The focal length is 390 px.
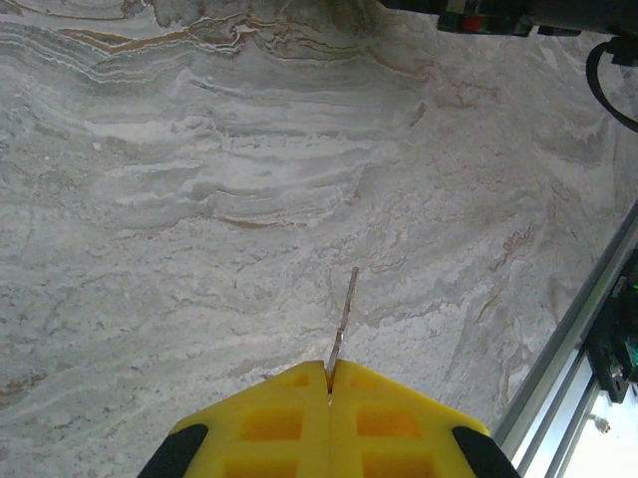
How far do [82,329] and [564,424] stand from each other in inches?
13.31

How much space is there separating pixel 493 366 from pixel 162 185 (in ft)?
0.740

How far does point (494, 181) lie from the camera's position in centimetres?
28.2

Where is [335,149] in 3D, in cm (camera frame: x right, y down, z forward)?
(0.6, -4.4, 19.3)

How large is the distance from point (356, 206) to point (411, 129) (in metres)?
0.069

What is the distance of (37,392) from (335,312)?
112 mm

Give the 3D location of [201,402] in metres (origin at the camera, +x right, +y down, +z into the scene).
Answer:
(-0.044, 0.058, 0.139)

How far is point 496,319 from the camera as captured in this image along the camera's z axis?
260 mm

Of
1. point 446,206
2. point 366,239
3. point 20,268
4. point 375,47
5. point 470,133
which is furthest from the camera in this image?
point 470,133

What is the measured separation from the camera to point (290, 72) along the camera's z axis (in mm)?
183

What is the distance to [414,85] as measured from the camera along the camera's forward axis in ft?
0.786

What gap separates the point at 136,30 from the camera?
5.60 inches

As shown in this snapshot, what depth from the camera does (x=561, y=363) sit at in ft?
1.018

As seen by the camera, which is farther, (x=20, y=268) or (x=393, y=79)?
(x=393, y=79)

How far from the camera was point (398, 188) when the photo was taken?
0.218 metres

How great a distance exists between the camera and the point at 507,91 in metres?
0.314

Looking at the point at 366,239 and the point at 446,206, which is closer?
the point at 366,239

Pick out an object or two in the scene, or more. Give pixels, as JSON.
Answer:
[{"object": "key", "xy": [345, 311]}]
